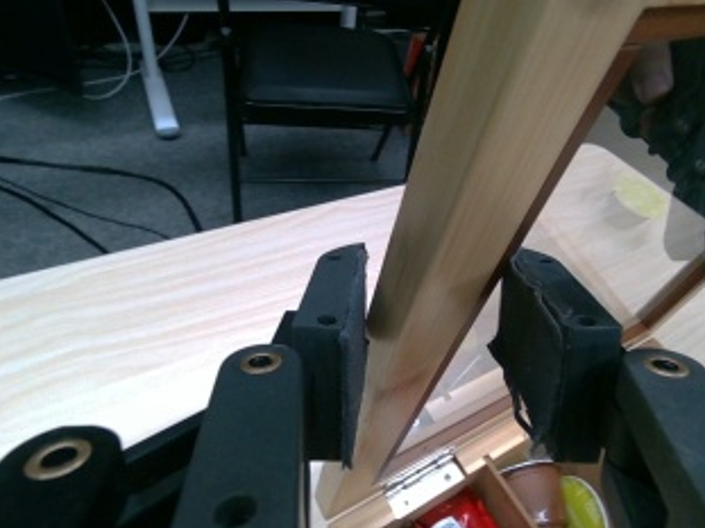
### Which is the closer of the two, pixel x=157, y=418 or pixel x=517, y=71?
Pixel x=517, y=71

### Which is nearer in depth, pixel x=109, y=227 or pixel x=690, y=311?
Pixel x=690, y=311

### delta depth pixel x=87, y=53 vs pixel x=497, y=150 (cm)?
182.8 cm

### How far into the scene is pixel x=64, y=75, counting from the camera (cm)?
151.2 cm

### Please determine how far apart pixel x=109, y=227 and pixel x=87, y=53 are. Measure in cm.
96.5 cm

